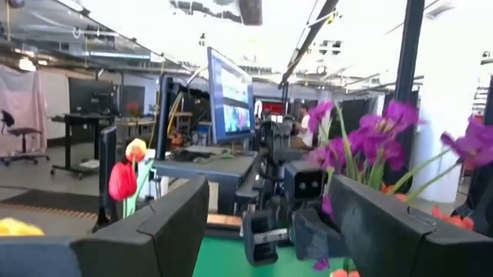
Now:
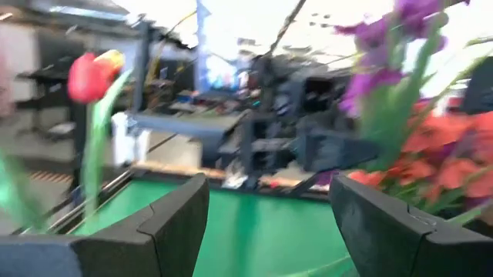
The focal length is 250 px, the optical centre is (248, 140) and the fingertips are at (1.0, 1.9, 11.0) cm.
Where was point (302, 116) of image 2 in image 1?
[294, 208]
